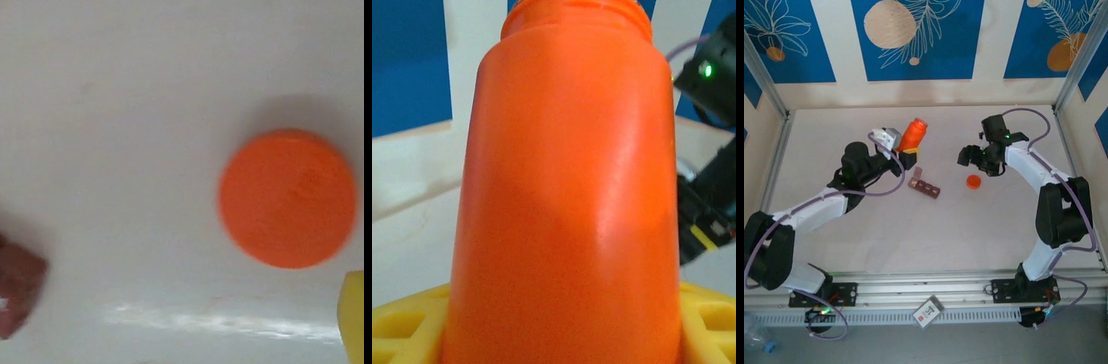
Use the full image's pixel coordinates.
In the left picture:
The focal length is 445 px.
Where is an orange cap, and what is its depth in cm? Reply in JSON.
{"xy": [288, 197], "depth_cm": 15.9}
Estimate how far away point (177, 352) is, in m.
0.207
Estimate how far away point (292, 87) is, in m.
0.169
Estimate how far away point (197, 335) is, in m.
0.202
